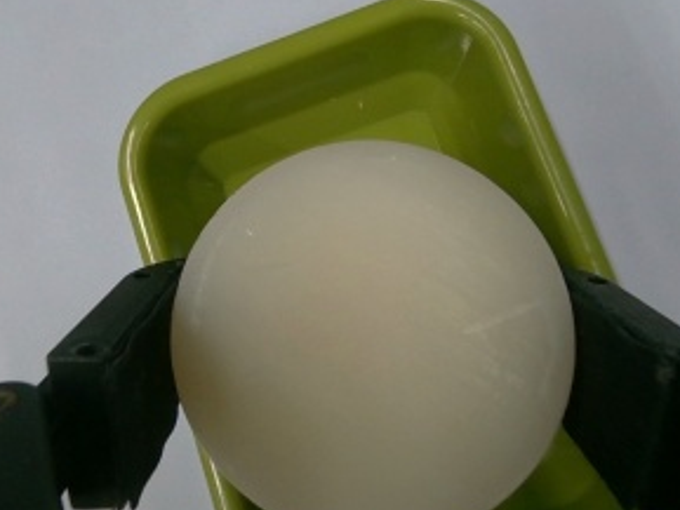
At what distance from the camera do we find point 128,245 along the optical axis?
0.477 feet

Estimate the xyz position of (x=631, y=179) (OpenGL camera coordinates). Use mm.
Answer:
(77, 20, -140)

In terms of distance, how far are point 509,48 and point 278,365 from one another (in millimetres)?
80

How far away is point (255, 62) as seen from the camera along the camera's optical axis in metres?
0.110

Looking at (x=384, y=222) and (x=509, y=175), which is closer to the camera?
(x=384, y=222)

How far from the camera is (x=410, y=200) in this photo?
0.074m

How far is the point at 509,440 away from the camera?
0.074 m

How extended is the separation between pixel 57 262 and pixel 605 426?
0.468 ft

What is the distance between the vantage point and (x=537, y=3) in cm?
14.7

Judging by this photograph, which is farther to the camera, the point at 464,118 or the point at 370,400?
the point at 464,118

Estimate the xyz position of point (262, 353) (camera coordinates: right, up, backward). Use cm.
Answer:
(-1.1, -1.4, -7.2)

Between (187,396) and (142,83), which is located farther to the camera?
(142,83)

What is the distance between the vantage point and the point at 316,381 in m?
0.072

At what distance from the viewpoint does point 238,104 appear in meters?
0.118

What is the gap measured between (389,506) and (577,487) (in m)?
0.058

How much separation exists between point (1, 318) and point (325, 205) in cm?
12.4

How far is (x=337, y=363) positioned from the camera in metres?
0.072

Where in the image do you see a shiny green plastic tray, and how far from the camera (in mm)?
(424, 62), 123 mm
